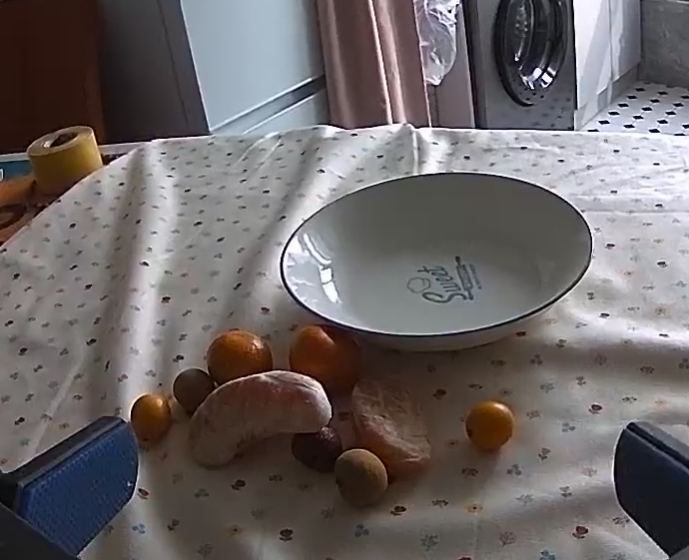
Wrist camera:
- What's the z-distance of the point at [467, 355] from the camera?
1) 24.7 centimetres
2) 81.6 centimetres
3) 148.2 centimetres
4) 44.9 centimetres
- 4
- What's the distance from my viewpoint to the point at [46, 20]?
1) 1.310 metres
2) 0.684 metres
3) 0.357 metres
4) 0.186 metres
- 1
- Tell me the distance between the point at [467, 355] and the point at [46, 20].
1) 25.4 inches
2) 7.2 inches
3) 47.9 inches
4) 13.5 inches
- 3
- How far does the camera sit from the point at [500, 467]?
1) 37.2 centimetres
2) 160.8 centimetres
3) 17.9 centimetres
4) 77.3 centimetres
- 1
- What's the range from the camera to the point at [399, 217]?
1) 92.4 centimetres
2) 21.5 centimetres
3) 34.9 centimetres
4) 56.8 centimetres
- 4
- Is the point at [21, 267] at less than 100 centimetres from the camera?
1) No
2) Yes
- 2
